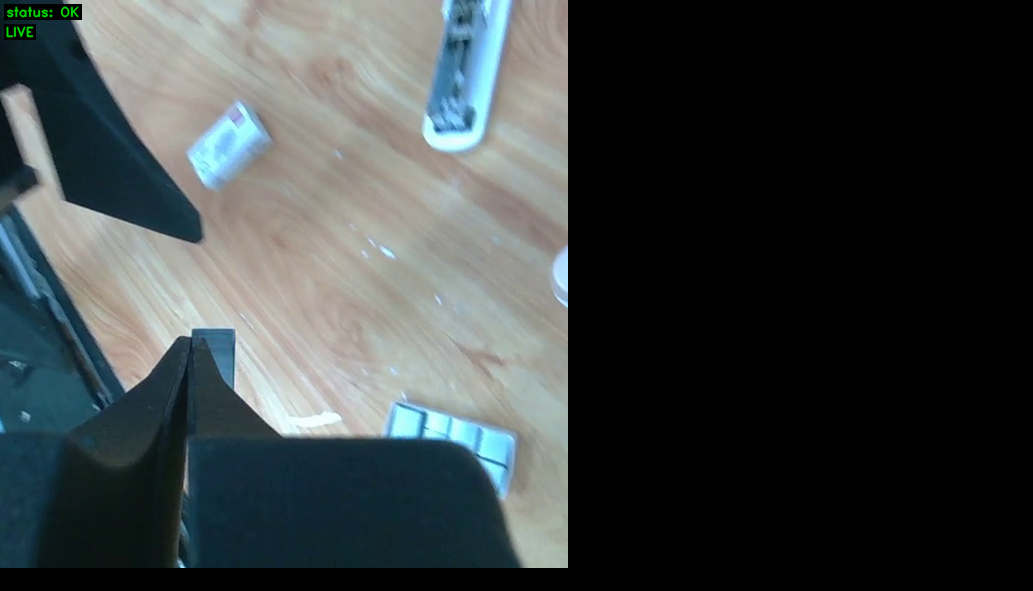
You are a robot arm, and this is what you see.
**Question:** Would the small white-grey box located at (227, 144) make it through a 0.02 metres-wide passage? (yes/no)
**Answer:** no

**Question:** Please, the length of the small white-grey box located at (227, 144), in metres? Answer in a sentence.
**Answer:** Measured end to end, the small white-grey box located at (227, 144) is approximately 0.057 metres.

